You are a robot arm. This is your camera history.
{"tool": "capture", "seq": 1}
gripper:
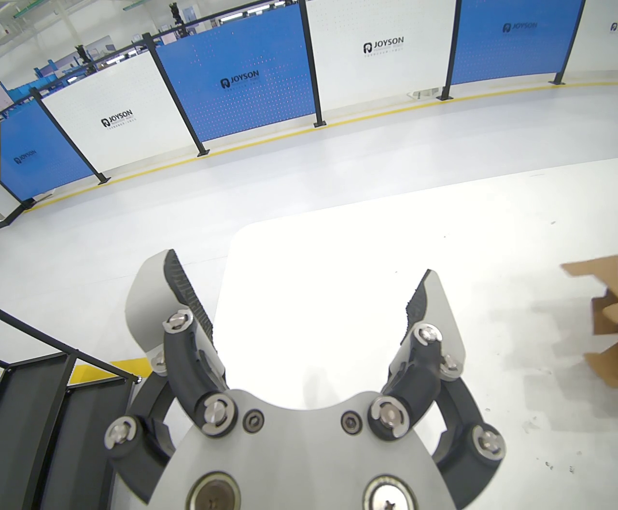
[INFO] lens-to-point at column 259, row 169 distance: 2.20 meters
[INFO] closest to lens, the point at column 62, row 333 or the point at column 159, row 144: the point at column 62, row 333
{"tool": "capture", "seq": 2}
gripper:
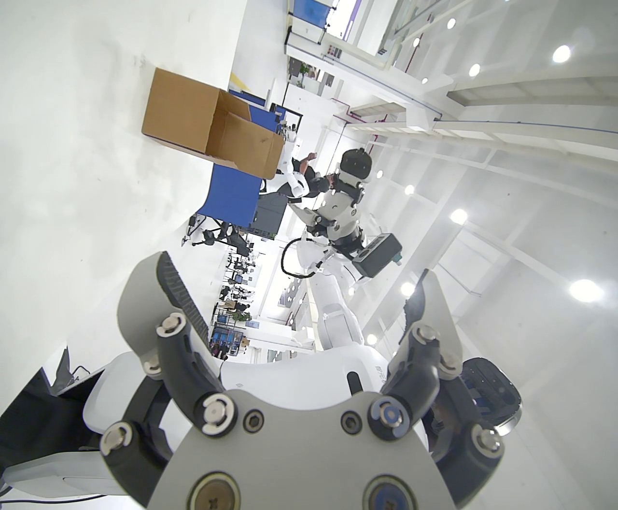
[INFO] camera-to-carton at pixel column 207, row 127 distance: 0.29 meters
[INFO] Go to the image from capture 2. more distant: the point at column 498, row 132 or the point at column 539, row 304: the point at column 498, row 132
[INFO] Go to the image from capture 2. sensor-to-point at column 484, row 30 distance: 3.98 meters
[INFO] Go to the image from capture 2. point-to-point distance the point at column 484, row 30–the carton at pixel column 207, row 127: 6.81 meters
